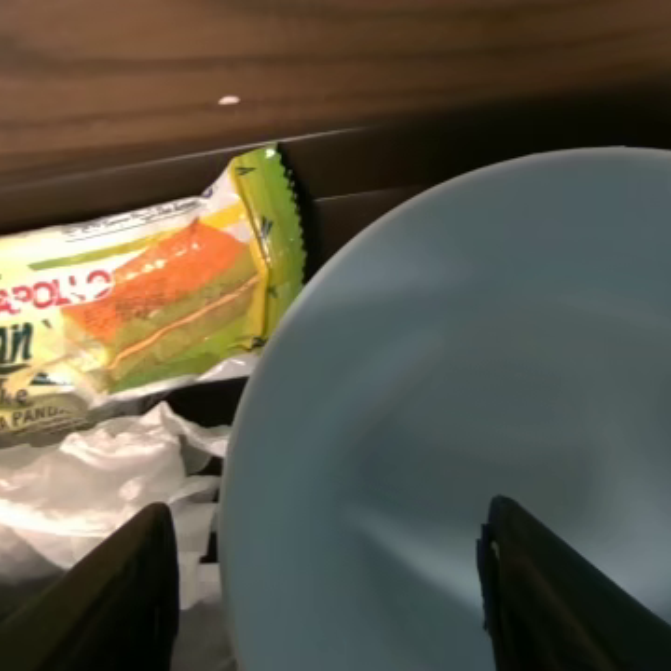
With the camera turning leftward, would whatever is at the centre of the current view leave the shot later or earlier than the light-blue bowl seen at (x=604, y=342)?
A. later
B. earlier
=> A
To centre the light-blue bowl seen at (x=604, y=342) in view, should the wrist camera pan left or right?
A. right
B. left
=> A
